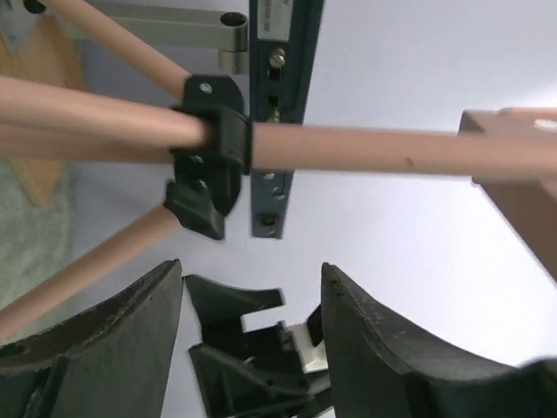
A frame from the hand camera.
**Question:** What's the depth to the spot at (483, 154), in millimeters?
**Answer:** 182 millimeters

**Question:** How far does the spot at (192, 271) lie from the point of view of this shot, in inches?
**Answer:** 29 inches

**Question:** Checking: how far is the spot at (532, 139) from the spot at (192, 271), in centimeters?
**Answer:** 62 centimeters

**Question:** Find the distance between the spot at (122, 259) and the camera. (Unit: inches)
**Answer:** 8 inches

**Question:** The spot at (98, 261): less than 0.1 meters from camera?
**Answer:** no

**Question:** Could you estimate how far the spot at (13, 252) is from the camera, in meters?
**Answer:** 0.50 meters

